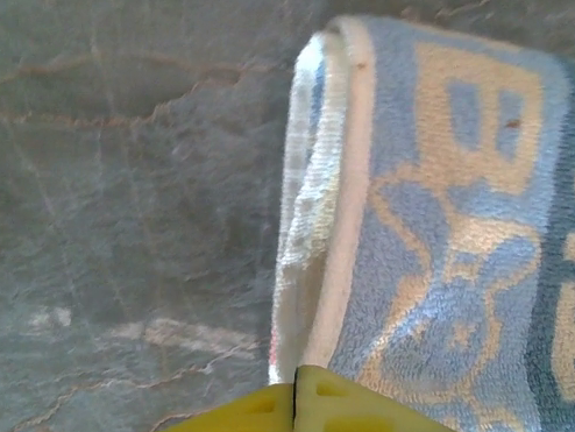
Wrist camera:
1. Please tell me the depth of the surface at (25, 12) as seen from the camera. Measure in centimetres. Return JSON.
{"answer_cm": 11.0}
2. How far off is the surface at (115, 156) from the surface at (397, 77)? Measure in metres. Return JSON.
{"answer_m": 0.076}
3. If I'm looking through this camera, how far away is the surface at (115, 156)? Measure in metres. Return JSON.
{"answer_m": 0.121}
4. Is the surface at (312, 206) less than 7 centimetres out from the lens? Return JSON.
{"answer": false}
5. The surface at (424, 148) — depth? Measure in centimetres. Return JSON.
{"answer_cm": 11.7}
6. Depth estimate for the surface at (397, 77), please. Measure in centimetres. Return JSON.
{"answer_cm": 11.5}
